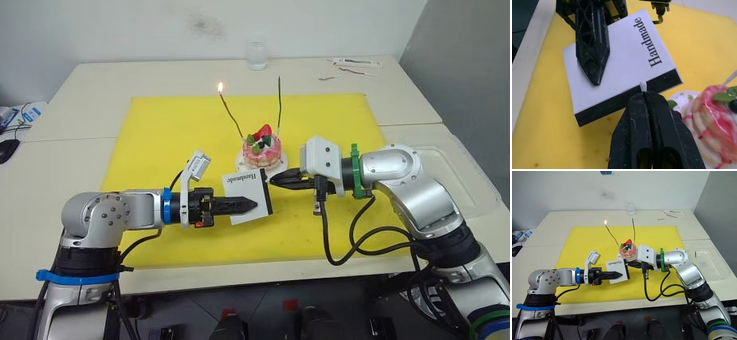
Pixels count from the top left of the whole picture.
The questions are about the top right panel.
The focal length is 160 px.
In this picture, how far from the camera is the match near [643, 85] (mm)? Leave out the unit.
113
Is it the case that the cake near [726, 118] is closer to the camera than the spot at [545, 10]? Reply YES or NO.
YES
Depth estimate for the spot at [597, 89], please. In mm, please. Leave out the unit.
123
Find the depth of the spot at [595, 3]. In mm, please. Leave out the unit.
139
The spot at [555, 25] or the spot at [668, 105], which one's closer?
spot at [668, 105]
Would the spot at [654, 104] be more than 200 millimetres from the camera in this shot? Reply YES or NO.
NO
